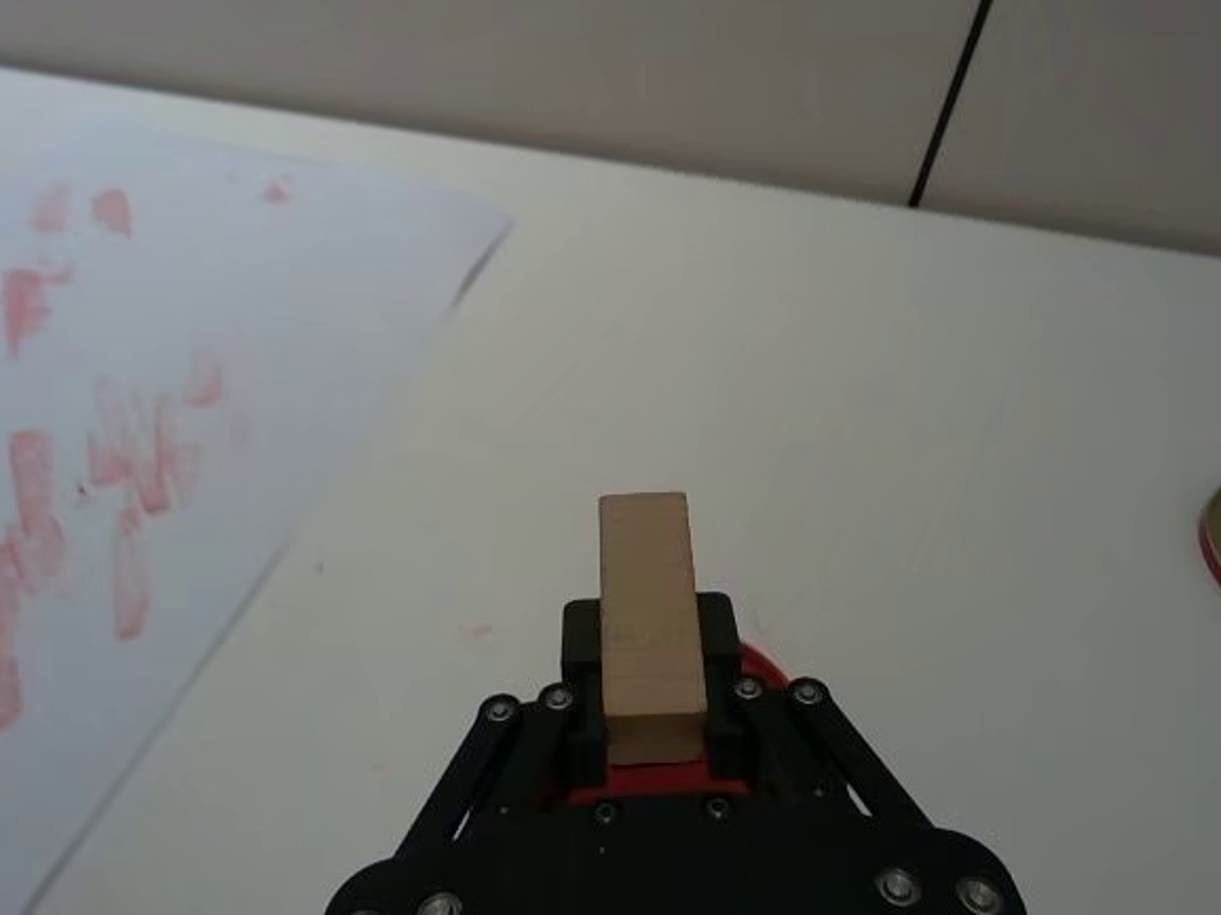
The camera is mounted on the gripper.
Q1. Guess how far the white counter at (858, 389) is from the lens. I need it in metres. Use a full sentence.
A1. The white counter at (858, 389) sits 0.277 metres from the camera.

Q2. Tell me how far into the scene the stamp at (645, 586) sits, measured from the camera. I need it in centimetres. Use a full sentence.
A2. Measured from the camera, the stamp at (645, 586) is 16.1 centimetres away.

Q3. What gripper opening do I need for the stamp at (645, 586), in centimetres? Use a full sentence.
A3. The true width of the stamp at (645, 586) is 1.9 centimetres.

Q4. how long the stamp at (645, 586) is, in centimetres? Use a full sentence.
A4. The overall length of the stamp at (645, 586) works out to 5.2 centimetres.

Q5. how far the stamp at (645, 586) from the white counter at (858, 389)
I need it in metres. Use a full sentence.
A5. The segment joining the stamp at (645, 586) and the white counter at (858, 389) has a length of 0.144 metres.

